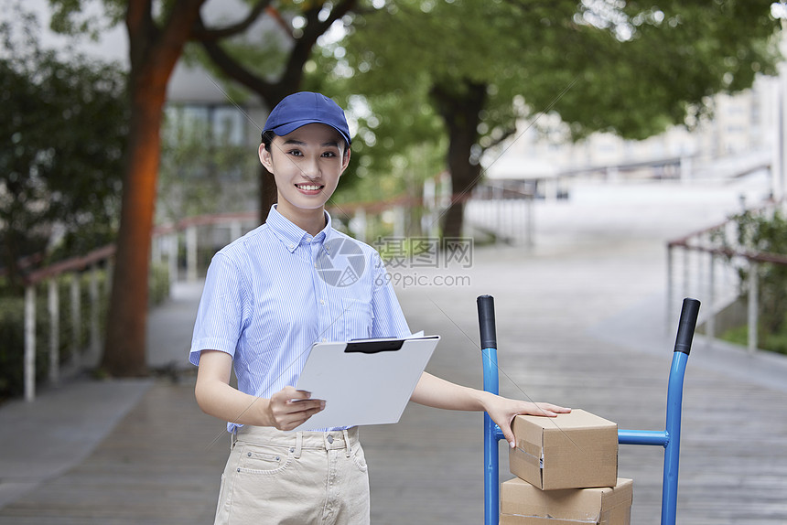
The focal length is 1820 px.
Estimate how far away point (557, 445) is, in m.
2.79
